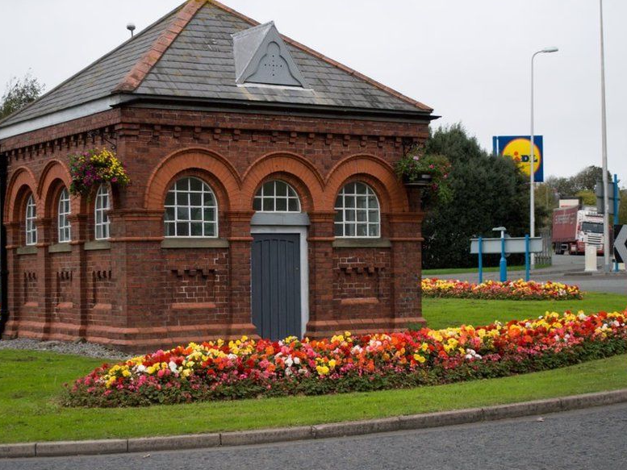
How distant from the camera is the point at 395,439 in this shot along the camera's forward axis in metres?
10.7

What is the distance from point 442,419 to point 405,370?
9.61 ft

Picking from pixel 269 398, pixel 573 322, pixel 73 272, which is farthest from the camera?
pixel 73 272

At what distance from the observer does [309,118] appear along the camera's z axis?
20061mm

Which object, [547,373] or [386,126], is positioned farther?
[386,126]

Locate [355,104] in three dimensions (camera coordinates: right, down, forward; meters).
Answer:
(0.82, -2.56, 20.59)

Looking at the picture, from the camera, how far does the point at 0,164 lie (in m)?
23.1

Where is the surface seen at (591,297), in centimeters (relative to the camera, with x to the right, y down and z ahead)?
(772, 172, 2917)

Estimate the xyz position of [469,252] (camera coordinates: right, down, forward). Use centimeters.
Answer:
(858, 98, 5793)

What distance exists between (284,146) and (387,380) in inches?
280

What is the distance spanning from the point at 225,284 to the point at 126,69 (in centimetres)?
464

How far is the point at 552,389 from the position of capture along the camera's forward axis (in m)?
12.8

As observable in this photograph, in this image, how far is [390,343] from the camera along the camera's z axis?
49.4 ft

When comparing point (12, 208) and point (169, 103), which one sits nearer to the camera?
point (169, 103)

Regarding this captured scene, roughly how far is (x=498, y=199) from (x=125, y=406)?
47993 millimetres

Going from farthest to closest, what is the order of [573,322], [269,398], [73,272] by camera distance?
[73,272], [573,322], [269,398]

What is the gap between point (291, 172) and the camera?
20.0 m

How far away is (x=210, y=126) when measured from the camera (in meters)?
19.1

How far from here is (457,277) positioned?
45.2 meters

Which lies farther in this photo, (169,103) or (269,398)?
(169,103)

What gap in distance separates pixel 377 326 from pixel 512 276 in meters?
24.0

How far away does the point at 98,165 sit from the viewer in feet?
59.6

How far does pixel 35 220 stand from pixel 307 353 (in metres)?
9.60
